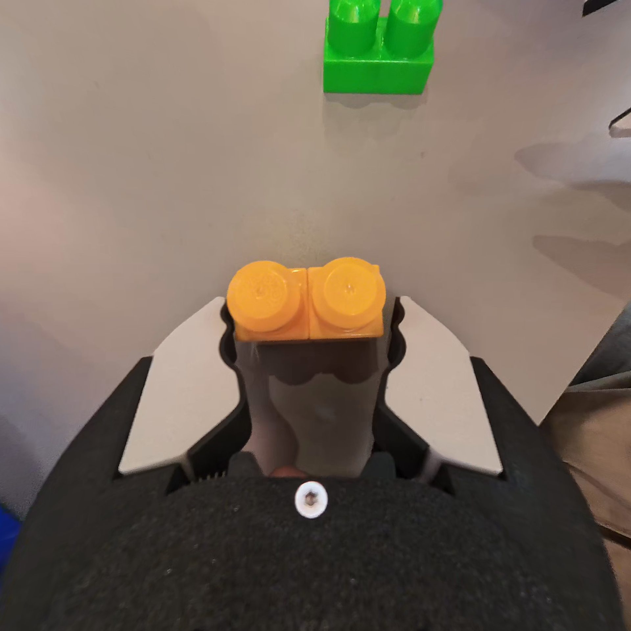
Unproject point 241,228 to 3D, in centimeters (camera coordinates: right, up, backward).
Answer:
(-4.5, 5.2, -15.9)

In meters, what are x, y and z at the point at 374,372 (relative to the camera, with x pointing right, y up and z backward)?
(0.032, -0.031, -0.146)

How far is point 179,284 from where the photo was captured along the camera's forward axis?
15.5 centimetres

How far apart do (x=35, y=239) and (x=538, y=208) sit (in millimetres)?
302

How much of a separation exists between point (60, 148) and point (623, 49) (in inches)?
14.44

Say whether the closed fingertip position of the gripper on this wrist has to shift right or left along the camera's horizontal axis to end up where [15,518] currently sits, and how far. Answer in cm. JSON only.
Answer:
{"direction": "left", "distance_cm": 15.6}

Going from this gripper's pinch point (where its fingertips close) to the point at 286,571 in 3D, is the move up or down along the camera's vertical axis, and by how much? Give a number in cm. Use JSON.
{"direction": "down", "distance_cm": 4.9}

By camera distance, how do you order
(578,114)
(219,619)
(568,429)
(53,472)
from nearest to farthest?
(219,619)
(53,472)
(578,114)
(568,429)

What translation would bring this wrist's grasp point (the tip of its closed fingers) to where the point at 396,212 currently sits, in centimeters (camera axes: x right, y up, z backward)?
(4.9, 5.2, -1.5)

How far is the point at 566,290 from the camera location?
149 millimetres

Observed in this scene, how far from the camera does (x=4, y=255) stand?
15.9cm

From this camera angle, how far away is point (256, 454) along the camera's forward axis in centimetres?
14.0

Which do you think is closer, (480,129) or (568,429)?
(480,129)

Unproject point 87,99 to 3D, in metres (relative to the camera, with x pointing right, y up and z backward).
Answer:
(-0.150, 0.142, -0.174)

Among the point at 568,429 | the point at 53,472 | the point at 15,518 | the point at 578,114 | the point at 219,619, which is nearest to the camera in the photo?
the point at 219,619

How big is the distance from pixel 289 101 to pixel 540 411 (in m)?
0.235

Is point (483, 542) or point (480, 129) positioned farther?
point (480, 129)

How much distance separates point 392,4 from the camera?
5.42 inches

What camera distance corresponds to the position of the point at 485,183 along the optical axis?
160mm

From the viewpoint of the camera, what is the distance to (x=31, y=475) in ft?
0.462

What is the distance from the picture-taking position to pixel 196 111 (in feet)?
0.562

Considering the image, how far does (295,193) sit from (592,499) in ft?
1.051

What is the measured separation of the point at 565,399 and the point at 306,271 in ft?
0.985

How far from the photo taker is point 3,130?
17.2 cm

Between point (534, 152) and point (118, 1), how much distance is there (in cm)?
29.7

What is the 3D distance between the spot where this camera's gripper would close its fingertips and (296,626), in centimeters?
11.9

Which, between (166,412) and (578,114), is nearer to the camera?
(166,412)
